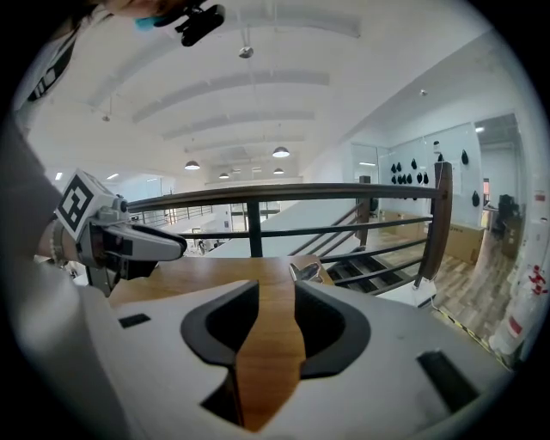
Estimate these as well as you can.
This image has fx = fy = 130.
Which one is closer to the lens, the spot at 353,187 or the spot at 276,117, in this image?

the spot at 353,187

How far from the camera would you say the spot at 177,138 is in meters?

3.73 m

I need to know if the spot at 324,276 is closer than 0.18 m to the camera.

no

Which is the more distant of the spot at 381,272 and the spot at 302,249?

the spot at 302,249

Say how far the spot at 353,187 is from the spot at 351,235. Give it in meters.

1.98 m

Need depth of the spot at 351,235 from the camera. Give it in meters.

2.22 m

